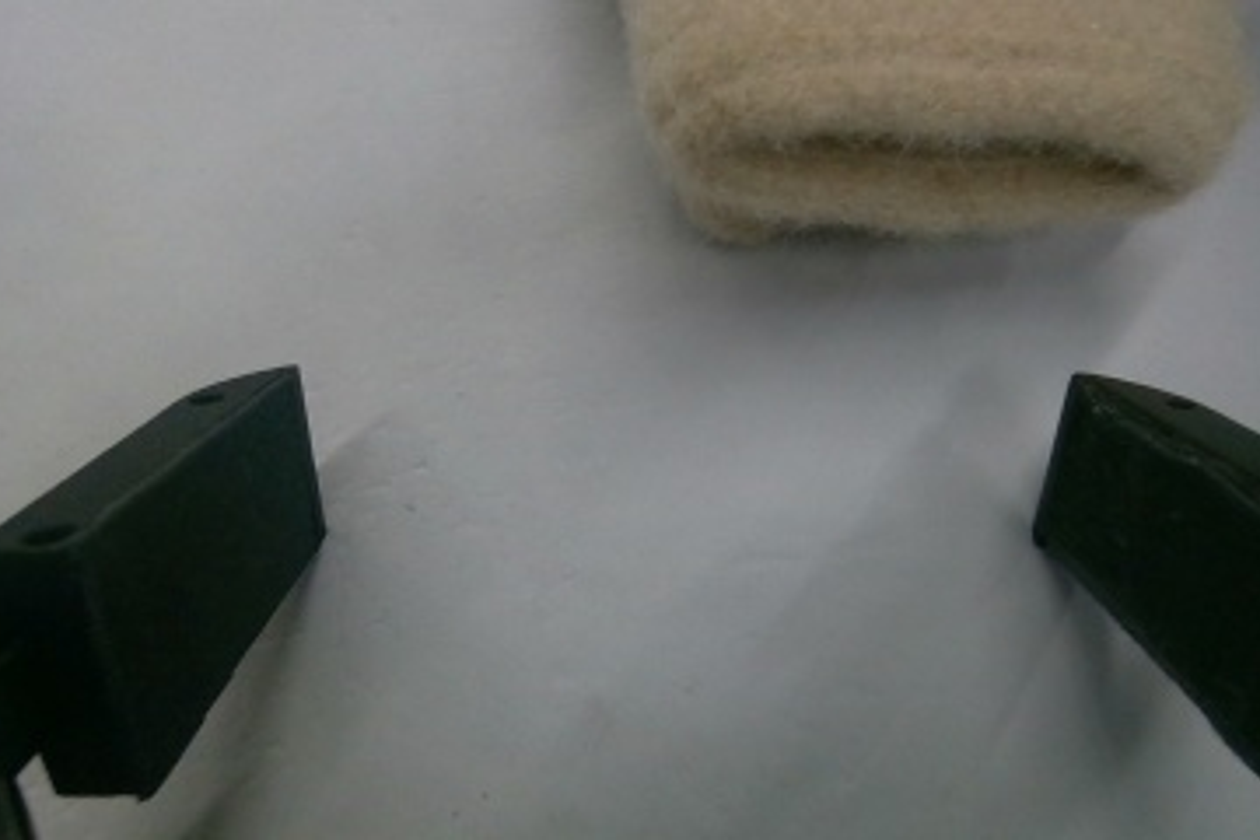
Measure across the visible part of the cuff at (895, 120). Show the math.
True size ≈ 6.8 cm
Edges: (645, 120), (1240, 120)
Apparent size = 1240 − 645 = 595 px
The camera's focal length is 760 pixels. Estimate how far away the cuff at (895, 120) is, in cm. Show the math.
Distance = focal length × true size / apparent size = 760 × 6.8 / 595 = 8.7 cm
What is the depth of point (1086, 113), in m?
0.086
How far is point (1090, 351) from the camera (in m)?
0.110
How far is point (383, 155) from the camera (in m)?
0.121
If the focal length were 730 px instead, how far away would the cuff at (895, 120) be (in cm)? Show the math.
Distance = focal length × true size / apparent size = 730 × 6.8 / 595 = 8.3 cm
